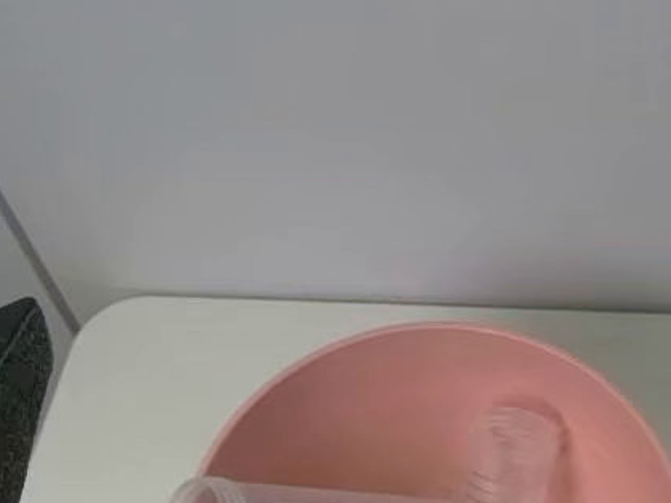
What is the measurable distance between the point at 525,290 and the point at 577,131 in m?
0.090

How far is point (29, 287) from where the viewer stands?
474 mm

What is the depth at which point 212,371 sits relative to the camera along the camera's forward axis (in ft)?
1.433

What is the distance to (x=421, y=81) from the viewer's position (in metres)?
0.345

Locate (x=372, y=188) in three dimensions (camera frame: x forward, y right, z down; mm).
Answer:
(389, 14, -23)

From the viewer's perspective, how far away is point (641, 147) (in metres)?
0.353

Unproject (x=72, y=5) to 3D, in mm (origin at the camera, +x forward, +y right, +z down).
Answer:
(343, -84, -78)

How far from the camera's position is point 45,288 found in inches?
18.70

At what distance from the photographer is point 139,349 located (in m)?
0.450

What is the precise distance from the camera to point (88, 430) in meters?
0.429

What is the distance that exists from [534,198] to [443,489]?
11.1cm

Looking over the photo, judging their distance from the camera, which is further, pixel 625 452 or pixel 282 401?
pixel 282 401

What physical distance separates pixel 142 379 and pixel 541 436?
182 millimetres

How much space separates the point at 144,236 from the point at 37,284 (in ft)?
0.236

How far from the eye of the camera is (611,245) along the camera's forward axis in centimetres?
39.2

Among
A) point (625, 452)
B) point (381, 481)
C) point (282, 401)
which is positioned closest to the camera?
point (625, 452)

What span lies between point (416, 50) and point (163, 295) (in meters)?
0.187

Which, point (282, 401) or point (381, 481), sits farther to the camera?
point (381, 481)

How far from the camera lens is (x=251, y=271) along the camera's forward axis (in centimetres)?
44.0

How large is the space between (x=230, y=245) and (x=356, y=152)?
81mm

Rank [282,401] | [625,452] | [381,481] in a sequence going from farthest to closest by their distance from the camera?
[381,481] → [282,401] → [625,452]

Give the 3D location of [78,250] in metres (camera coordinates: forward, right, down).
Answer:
(0.449, -0.109, 0.001)
